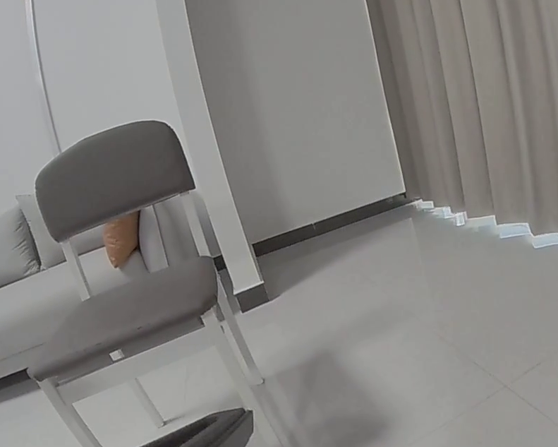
The distance between the lens and pixel (342, 10) is 2.2 m.
The scene depth at pixel (367, 111) is 2.4 m.
Comparing pixel (391, 263) and pixel (329, 231), the smaller distance from the camera belongs to pixel (391, 263).
A straight line from pixel (207, 219) to pixel (391, 263) would be 1.0 m long.
In this image, the depth of pixel (492, 99) is roughly 1.4 m.
